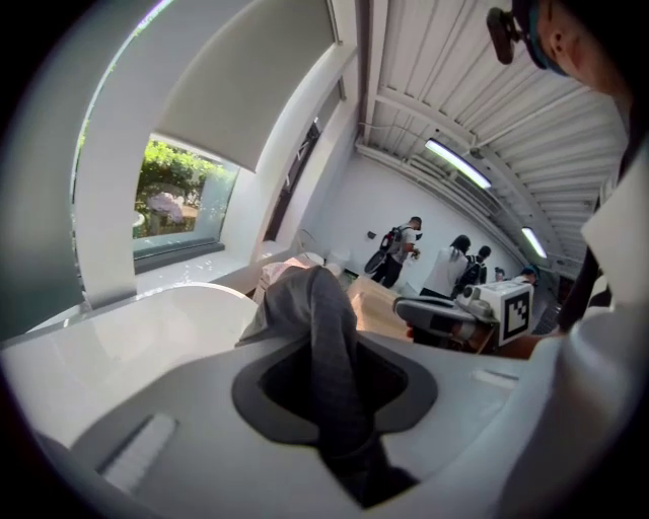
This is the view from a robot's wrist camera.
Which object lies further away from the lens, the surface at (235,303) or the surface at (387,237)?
surface at (387,237)

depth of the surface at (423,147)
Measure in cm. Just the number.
200.6

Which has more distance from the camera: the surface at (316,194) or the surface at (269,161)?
surface at (316,194)

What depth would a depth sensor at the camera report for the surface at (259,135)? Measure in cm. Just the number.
76.2

